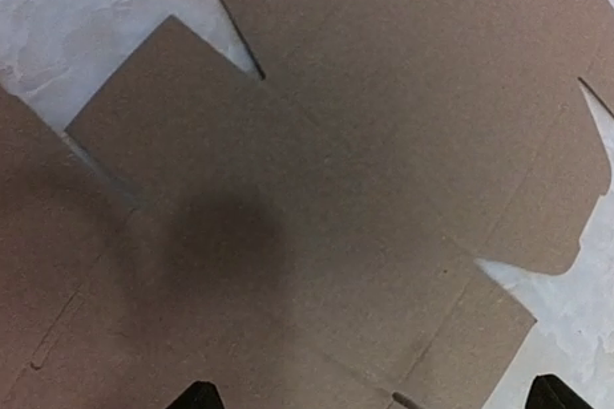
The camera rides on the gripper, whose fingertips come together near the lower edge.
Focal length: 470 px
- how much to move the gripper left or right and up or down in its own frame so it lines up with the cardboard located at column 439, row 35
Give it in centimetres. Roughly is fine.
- Right 3 cm, up 6 cm
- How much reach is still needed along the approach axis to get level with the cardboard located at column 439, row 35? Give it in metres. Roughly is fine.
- 0.13 m
